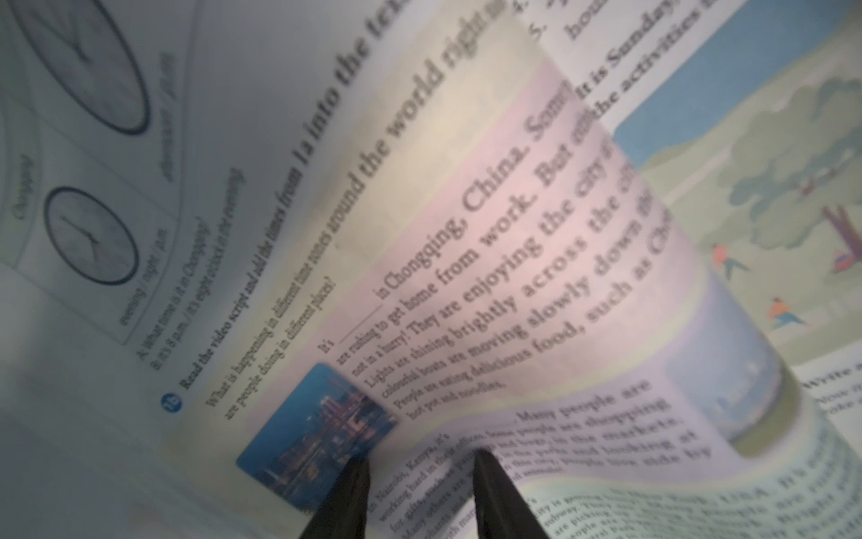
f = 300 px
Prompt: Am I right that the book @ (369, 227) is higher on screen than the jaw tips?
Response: yes

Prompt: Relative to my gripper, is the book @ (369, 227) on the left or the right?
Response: left

